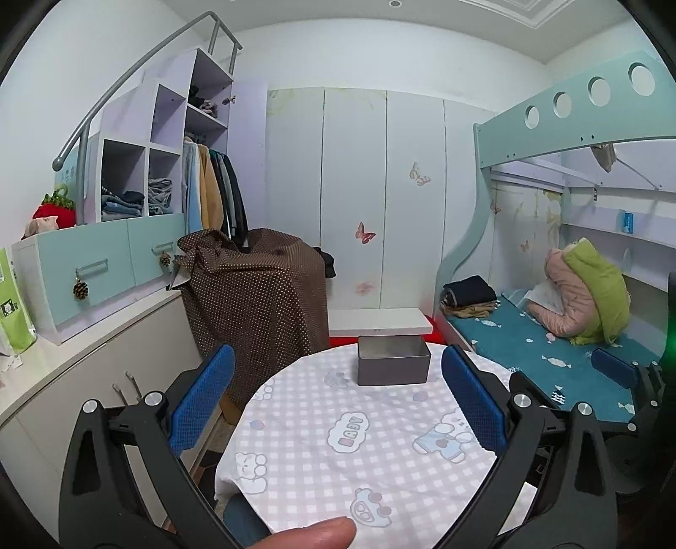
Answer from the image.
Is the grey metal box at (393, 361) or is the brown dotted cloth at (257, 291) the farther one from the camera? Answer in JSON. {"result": "brown dotted cloth"}
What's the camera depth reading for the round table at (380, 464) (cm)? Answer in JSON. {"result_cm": 29.2}
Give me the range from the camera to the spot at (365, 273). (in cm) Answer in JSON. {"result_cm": 166.2}
